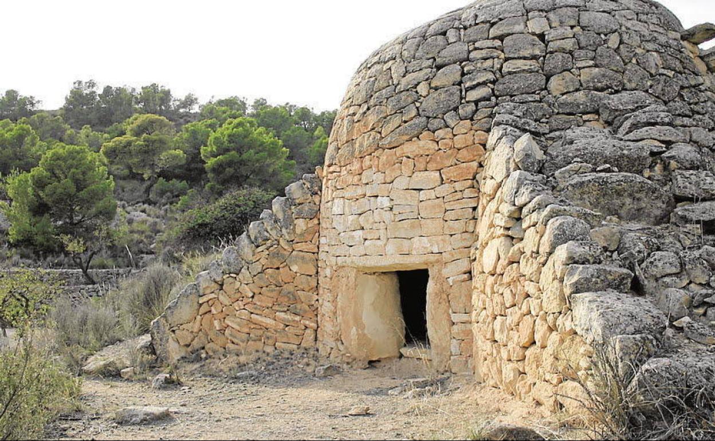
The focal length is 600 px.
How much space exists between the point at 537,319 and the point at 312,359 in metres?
3.14

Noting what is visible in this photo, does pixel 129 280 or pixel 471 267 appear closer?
pixel 471 267

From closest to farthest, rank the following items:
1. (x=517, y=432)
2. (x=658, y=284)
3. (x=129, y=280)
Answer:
(x=517, y=432), (x=658, y=284), (x=129, y=280)

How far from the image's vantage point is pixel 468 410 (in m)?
4.21

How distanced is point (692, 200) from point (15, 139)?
22552mm

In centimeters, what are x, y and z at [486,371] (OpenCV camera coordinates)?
(104, 122, 486)

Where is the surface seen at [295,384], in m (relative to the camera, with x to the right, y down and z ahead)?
(-0.61, 1.62, 5.96)

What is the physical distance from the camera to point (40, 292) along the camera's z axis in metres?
7.04

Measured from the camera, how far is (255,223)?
6941 millimetres

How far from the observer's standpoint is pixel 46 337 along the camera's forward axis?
7.88 m

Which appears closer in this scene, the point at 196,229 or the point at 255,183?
the point at 196,229

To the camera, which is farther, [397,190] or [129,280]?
[129,280]

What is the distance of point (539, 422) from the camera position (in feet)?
11.5

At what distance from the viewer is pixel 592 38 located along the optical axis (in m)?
5.51

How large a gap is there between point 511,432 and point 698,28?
481 cm

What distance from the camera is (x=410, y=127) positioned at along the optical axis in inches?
226

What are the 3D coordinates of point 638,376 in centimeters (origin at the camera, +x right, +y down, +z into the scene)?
(141, 79, 302)

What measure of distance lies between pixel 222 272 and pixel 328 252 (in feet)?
4.56

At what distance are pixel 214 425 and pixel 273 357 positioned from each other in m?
2.52

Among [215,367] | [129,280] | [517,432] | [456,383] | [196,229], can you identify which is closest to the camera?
[517,432]

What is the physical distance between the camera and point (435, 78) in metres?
5.73

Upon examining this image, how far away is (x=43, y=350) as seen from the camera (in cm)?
513

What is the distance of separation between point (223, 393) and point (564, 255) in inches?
142
